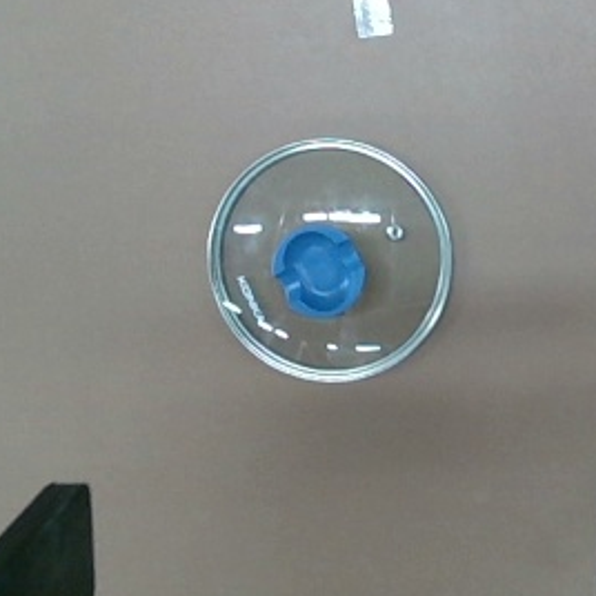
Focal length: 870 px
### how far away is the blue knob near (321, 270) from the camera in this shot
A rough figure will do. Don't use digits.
Fifty-six centimetres.

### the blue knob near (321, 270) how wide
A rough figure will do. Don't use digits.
Five centimetres.

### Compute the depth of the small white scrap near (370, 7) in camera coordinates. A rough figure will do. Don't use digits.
Sixty centimetres.

